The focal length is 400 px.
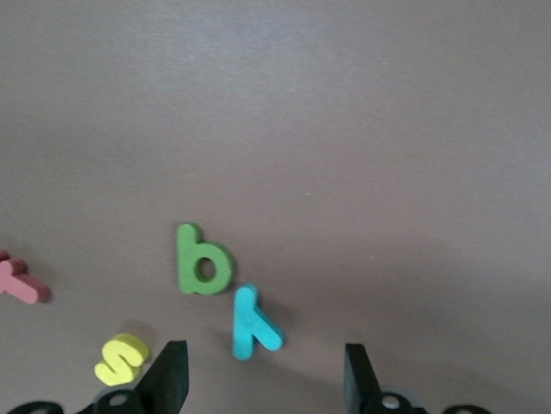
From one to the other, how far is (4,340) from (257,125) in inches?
6.68

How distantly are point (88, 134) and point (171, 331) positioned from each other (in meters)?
0.102

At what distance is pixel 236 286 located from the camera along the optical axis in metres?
0.190

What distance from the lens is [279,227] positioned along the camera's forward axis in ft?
0.608

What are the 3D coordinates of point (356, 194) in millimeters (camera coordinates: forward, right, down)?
(180, 37, -6)

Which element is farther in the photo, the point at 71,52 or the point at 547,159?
the point at 71,52

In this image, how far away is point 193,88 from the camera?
18.4cm

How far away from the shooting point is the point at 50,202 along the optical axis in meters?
0.198

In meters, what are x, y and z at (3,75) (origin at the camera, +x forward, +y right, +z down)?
(0.195, -0.128, -0.062)

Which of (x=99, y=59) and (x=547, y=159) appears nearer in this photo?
(x=547, y=159)

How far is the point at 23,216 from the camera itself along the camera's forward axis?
20.0cm

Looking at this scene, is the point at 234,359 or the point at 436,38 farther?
the point at 234,359

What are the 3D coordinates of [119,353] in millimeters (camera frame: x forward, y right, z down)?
(192, -75, 70)

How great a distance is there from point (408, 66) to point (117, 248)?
15.8 cm

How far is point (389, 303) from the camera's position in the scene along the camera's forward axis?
0.182 meters

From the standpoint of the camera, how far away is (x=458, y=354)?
0.180 metres

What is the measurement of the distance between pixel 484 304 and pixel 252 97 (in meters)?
0.142

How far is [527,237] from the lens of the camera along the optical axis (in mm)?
172

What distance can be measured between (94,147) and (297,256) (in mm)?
109

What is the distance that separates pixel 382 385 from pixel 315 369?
3.3 centimetres

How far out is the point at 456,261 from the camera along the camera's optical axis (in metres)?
0.177
